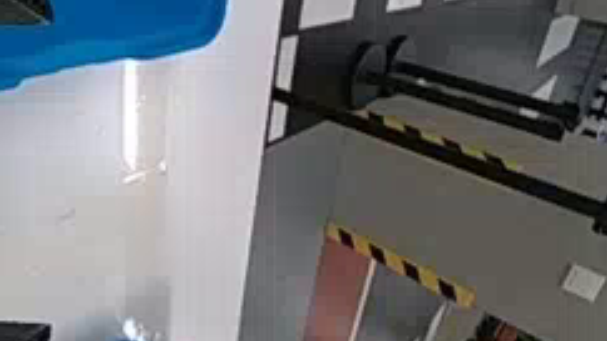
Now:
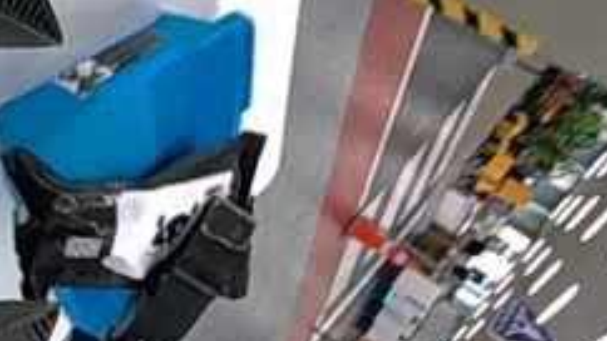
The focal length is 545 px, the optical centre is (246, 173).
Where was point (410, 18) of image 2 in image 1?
[357, 264]
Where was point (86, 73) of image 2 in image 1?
out of view
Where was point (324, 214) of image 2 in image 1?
out of view
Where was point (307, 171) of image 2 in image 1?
out of view
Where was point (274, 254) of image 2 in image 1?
out of view
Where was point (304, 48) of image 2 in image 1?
[258, 295]
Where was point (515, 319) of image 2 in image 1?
out of view
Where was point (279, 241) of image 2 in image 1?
out of view
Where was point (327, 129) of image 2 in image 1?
out of view
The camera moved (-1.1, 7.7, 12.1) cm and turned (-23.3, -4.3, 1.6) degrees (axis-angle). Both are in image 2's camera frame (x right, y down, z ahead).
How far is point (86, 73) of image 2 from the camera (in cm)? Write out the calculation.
In image 1: out of view, so can't triangulate
Estimated depth ≈ 40.4 cm
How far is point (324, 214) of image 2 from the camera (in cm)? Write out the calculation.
In image 1: out of view, so can't triangulate
Estimated depth ≈ 424.1 cm
